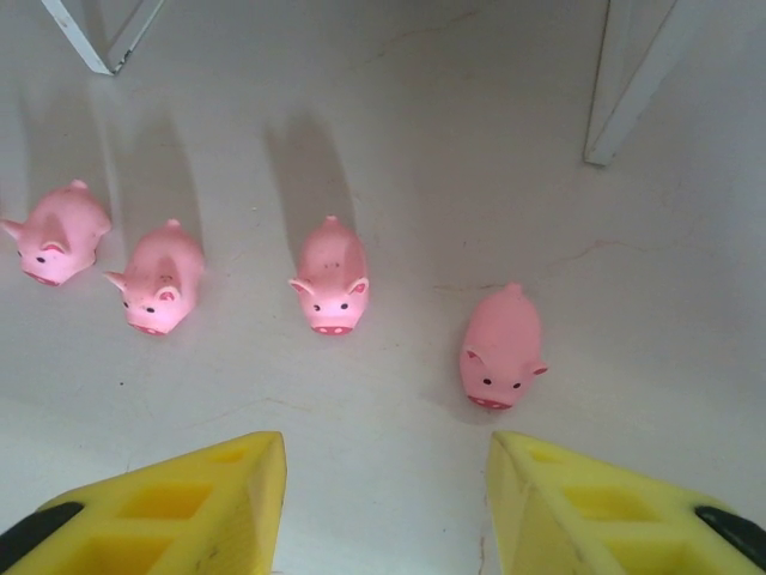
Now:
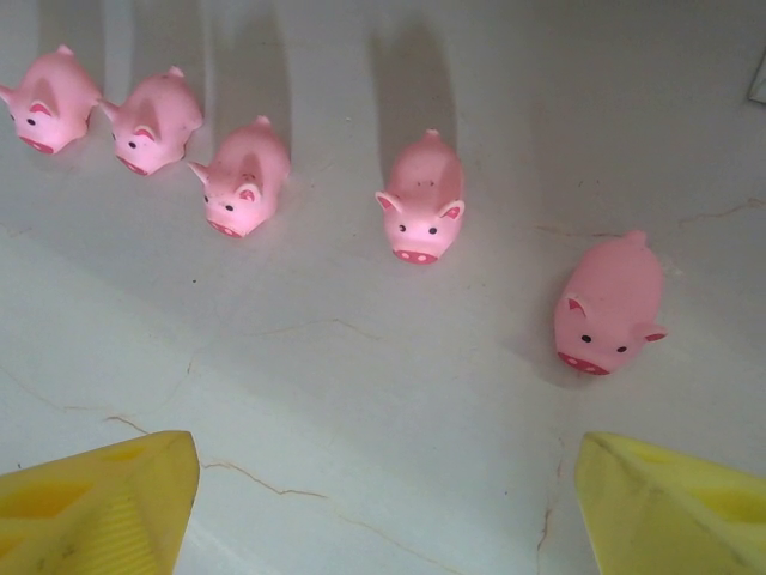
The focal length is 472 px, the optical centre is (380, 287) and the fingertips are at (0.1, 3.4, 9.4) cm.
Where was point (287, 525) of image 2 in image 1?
out of view
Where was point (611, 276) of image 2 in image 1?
[498, 325]
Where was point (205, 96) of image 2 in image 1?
[110, 200]
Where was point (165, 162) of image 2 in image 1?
[77, 270]
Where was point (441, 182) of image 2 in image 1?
[345, 263]
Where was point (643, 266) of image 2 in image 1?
[522, 313]
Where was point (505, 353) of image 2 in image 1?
[424, 404]
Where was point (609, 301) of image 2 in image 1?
[500, 347]
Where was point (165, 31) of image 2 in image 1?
[60, 141]
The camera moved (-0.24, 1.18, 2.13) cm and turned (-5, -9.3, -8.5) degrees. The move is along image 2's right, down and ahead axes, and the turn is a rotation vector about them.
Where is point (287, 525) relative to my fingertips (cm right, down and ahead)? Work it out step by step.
Match in image 1: out of view, so can't triangulate
Estimated depth ≈ 17.0 cm
Right of the camera = (x - centre x) * depth / focal length = (287 - 380) * 17.0 / 472 = -3.3 cm
Down from the camera = (y - centre y) * depth / focal length = (525 - 287) * 17.0 / 472 = 8.6 cm
Offset = (right, down, depth) - fingertips = (-3.3, 8.6, 17.0) - (0.1, 3.4, 9.4) = (-3.4, 5.2, 7.6) cm
Would the fingertips close on that exact spot? no
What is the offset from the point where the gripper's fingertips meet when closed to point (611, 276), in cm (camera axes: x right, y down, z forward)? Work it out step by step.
Match in image 1: (498, 325)
Lens distortion: small
Corrected for the turn = (498, 325) rotated by (5, 9.3, 8.5) degrees = (578, 308)
Parallax in x = 578 - 611 = -33 px
Pixels from centre = 578 - 380 = 198 px
Depth = (focal length * move right - pixels from centre * move ahead) / parallax = (472 * (-0.24) - 198 * 2.13) / (-33) = (-113.28 - 421.74) / (-33) = -535.02 / (-33) = 16.2 cm
Right of the camera = (x - centre x) * depth / focal length = (611 - 380) * 16.2 / 472 = 7.9 cm
Down from the camera = (y - centre y) * depth / focal length = (276 - 287) * 16.2 / 472 = -0.4 cm
Offset = (right, down, depth) - fingertips = (7.9, -0.4, 16.2) - (0.1, 3.4, 9.4) = (7.8, -3.8, 6.8) cm
Would the fingertips close on that exact spot? no
